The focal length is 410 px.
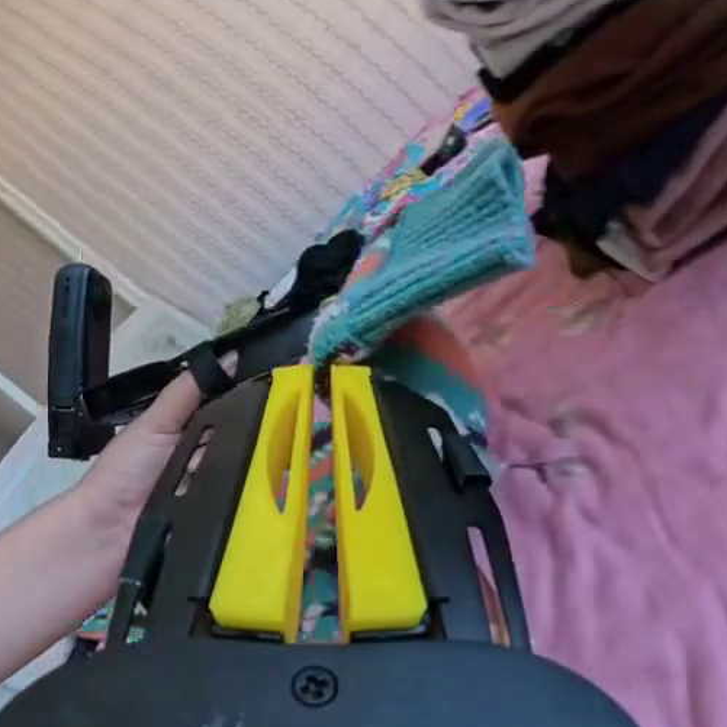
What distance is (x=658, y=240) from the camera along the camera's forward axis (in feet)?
0.79

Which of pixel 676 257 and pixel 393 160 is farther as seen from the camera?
pixel 393 160

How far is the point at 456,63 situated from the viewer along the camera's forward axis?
1.26m

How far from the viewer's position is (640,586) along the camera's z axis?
155 mm

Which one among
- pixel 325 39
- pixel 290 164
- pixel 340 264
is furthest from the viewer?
pixel 290 164

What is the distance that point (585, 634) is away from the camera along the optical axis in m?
0.16

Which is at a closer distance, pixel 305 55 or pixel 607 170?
pixel 607 170

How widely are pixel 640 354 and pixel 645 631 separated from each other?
0.555ft

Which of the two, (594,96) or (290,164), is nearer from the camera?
(594,96)

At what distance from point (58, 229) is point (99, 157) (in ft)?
1.59

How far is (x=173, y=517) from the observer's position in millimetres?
70

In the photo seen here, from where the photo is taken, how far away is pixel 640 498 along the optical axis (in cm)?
18.4

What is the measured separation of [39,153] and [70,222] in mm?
403

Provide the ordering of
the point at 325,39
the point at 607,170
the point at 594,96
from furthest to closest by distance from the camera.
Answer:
the point at 325,39
the point at 607,170
the point at 594,96

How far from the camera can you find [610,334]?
270 millimetres

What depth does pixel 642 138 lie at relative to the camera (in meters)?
0.22

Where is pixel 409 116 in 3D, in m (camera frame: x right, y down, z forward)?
(0.194, -0.931, 1.388)

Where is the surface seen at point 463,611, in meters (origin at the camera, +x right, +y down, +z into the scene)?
(0.017, 0.040, 0.059)

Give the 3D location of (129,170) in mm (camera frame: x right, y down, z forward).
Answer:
(-1035, -882, 1527)

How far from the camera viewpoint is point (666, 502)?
171 mm

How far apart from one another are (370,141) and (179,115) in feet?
2.63

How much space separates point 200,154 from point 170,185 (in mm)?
206

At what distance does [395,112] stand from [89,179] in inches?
56.29
